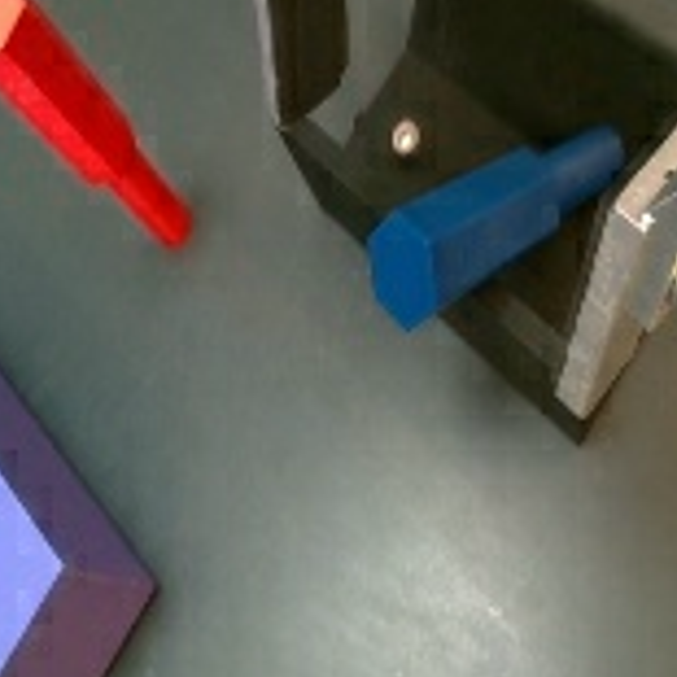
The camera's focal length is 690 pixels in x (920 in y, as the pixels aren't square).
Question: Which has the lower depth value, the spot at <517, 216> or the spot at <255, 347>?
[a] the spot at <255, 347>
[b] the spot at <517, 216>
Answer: b

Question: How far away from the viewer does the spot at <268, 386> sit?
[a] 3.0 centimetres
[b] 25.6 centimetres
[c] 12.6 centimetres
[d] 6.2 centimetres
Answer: b

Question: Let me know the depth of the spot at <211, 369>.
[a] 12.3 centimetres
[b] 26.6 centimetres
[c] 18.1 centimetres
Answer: b

